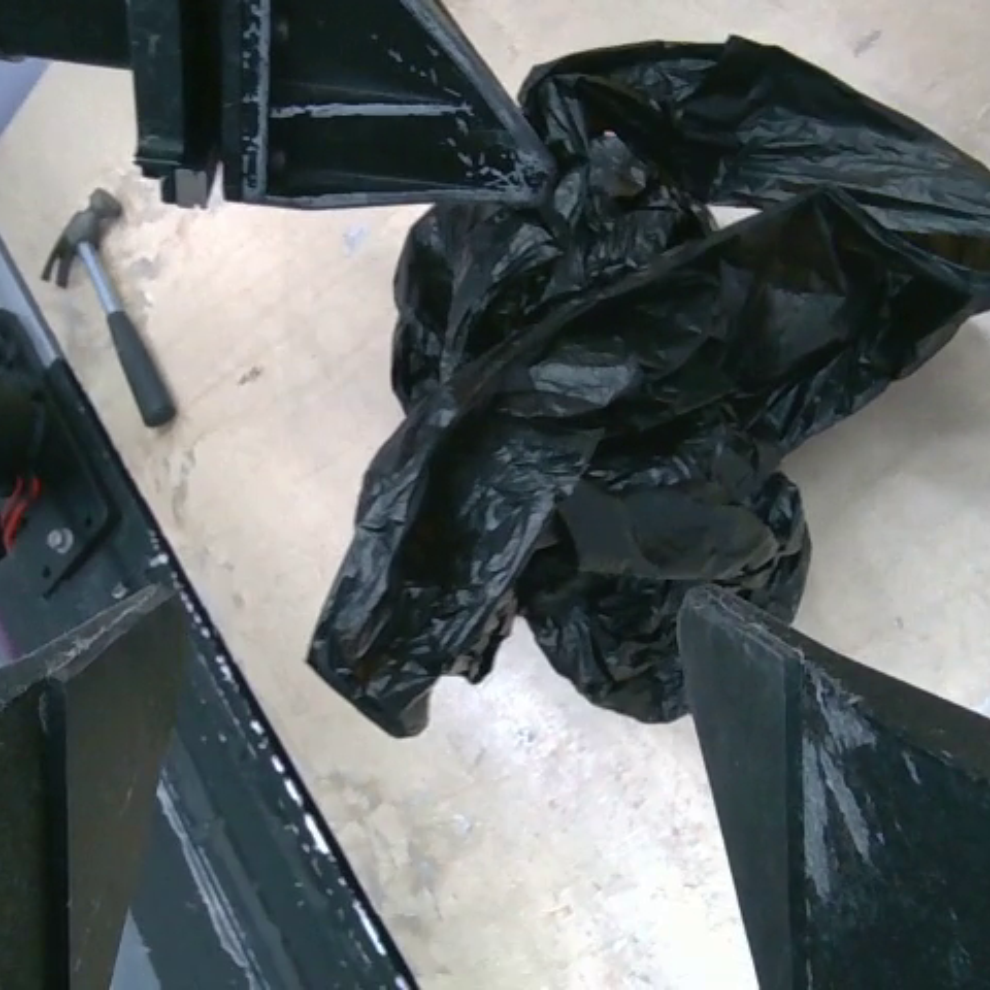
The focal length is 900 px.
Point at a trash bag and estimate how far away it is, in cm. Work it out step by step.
Location: (634, 341)
Edge pixels: (372, 717), (857, 94)
Size in the image = sqrt((857 - 372)^2 + (717 - 94)^2) = 790 px
True size ≈ 20.7 cm
Depth = focal length * true size / size in the image = 900 * 20.7 / 790 = 23.6 cm
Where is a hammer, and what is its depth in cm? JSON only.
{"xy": [75, 246], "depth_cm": 54.7}
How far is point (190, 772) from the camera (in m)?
0.427
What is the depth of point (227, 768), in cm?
41.6
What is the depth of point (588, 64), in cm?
23.9
